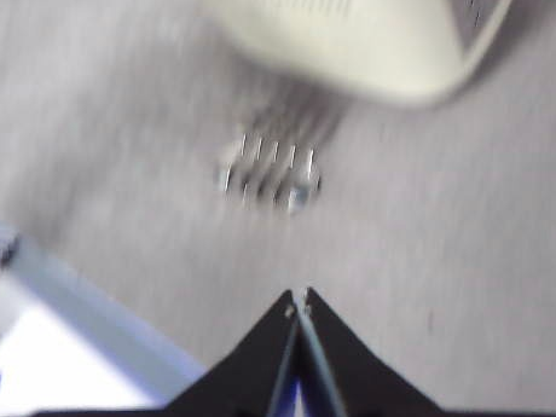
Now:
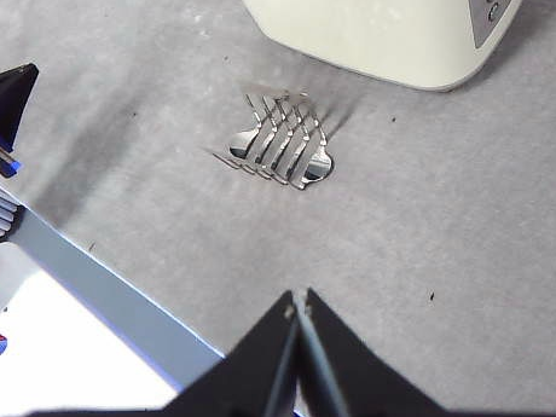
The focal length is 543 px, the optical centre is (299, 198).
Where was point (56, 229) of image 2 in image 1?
[43, 257]
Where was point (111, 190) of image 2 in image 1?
[97, 214]
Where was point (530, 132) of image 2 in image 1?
[527, 137]
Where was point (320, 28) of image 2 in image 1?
[300, 38]
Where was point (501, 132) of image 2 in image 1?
[496, 138]
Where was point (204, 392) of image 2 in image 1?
on the gripper
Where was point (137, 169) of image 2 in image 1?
[122, 192]
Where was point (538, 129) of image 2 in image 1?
[535, 134]
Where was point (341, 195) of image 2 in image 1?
[332, 212]
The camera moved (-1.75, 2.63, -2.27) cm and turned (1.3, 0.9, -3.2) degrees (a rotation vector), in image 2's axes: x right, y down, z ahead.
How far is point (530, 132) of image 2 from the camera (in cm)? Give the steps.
Same point in image 1: (527, 137)
Lens distortion: small
Without the rotation = (527, 137) rotated by (-1.3, -0.9, 3.2) degrees = (519, 162)
Parallax in y = 162 − 132 = 30 px
Pixels from centre = 162 − 198 = -36 px
Depth = (focal length × move down − pixels from centre × move ahead) / parallax = (543 × 2.63 − (-36) × (-2.27)) / 30 = (1428.09 − 81.72) / 30 = 1346.37 / 30 = 44.9 cm
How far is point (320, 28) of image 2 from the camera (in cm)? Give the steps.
Same point in image 1: (300, 38)
Lens distortion: small
Without the rotation = (300, 38) rotated by (-1.3, -0.9, 3.2) degrees = (300, 51)
Parallax in y = 51 − 28 = 23 px
Pixels from centre = 51 − 198 = -147 px
Depth = (focal length × move down − pixels from centre × move ahead) / parallax = (543 × 2.63 − (-147) × (-2.27)) / 23 = (1428.09 − 333.69) / 23 = 1094.4 / 23 = 47.6 cm
